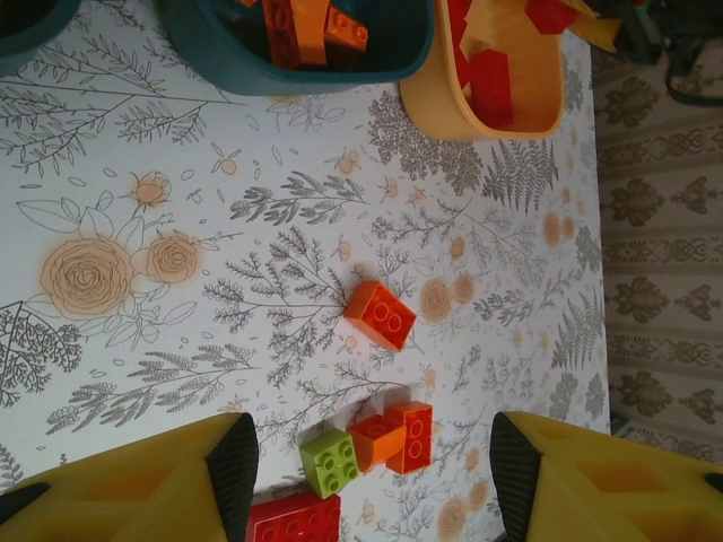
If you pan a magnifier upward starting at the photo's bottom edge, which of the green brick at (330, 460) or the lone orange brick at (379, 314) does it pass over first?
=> The green brick
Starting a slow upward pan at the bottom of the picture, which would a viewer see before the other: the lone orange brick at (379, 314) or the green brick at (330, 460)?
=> The green brick
